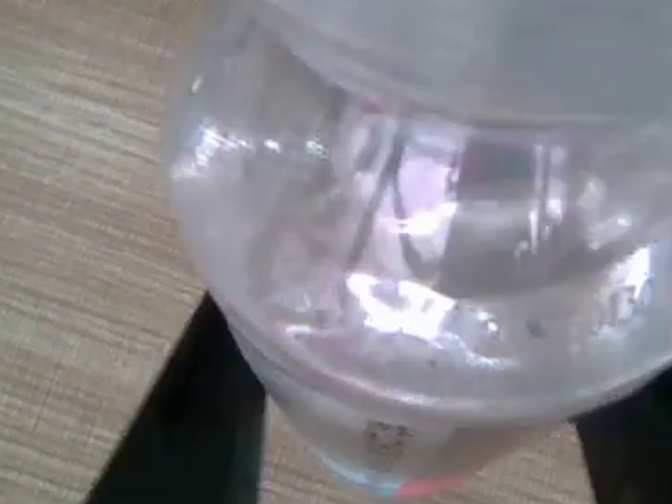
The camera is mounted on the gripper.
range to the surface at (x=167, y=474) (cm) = 7.5
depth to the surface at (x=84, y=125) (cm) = 22.2
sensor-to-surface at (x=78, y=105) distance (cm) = 22.4
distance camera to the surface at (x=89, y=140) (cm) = 22.1
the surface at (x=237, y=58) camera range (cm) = 22.8
